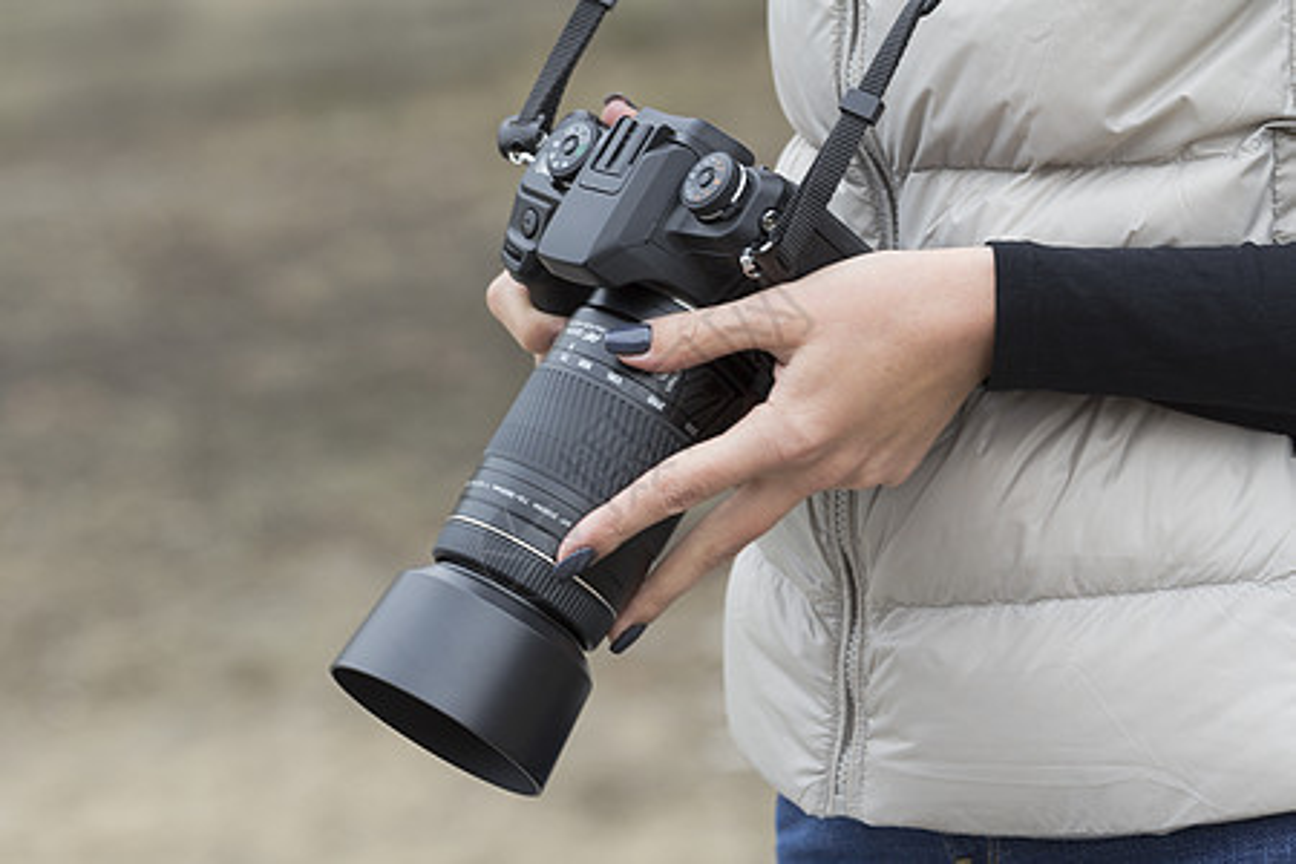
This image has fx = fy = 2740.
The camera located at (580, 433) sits 1.00 m from the camera.
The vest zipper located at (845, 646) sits 1.09 m from the camera.
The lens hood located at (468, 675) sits 0.99 m from the camera.
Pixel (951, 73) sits 1.00 m from the camera.
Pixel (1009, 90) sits 1.00 m from the camera.
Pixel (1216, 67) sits 0.98 m from the camera.
